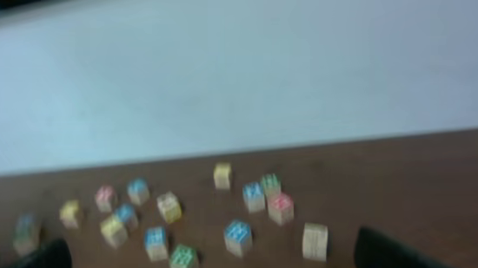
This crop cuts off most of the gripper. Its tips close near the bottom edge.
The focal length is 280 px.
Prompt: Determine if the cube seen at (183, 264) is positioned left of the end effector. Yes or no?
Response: yes

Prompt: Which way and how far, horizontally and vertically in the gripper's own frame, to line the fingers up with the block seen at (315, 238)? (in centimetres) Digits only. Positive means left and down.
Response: (-14.6, 18.7)

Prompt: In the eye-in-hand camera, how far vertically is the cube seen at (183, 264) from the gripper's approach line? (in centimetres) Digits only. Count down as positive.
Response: 22.5

